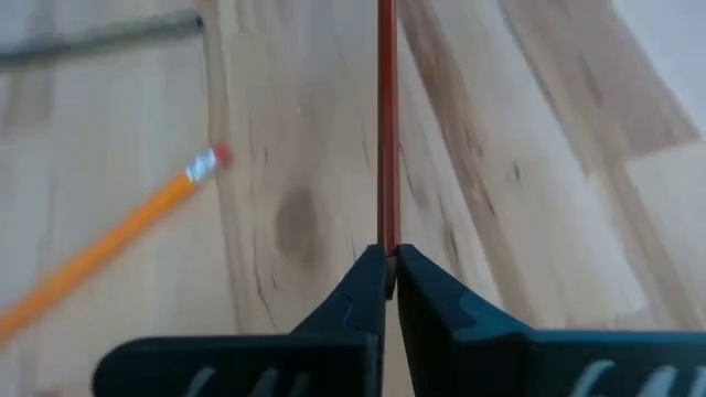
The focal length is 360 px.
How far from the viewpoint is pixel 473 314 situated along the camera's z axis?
0.065 meters

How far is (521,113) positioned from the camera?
0.465 feet

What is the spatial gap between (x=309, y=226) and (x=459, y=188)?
0.059 meters

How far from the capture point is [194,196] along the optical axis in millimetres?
151

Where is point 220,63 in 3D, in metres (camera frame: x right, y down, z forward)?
(-0.068, -0.067, 0.175)

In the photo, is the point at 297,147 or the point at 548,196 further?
the point at 297,147

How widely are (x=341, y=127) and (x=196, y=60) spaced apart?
87mm

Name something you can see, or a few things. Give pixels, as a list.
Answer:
- brown pencil (386,122)

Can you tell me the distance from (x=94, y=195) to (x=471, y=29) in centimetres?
18.5

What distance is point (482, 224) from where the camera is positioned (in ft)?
0.424

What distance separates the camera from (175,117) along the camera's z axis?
167mm

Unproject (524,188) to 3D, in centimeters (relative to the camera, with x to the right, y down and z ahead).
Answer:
(6.1, -0.4, 13.1)

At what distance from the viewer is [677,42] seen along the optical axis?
14.2 centimetres

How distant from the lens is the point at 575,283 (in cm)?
11.8

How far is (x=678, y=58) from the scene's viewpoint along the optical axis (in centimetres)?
14.0

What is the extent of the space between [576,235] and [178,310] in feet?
0.484

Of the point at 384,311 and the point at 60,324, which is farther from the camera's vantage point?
the point at 60,324

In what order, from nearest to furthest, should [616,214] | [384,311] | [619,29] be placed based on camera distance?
[384,311] → [616,214] → [619,29]
